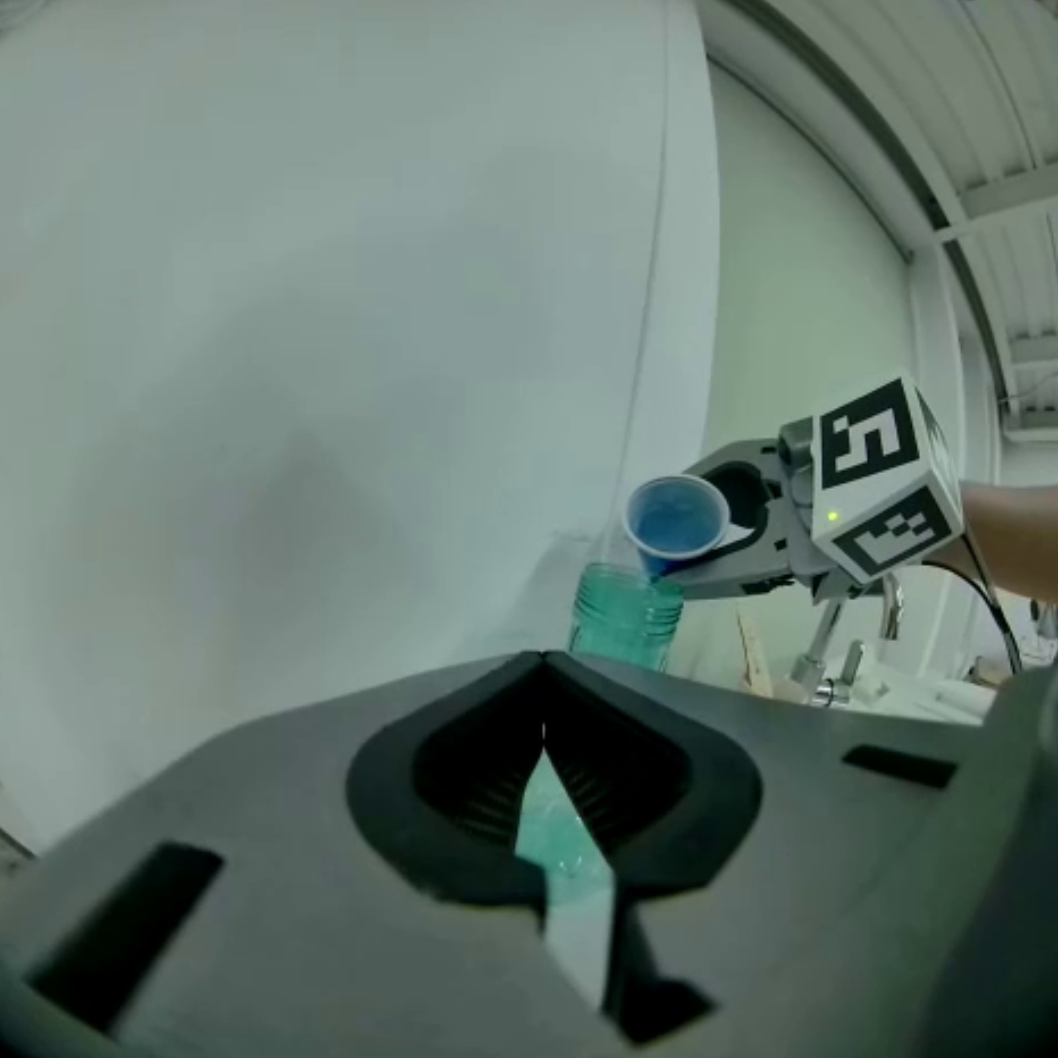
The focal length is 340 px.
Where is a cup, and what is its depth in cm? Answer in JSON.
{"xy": [677, 518], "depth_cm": 26.3}
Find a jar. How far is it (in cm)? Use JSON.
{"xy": [625, 616], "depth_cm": 17.6}
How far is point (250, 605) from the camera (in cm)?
22.6
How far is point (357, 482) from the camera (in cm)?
25.0
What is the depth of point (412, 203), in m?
0.247
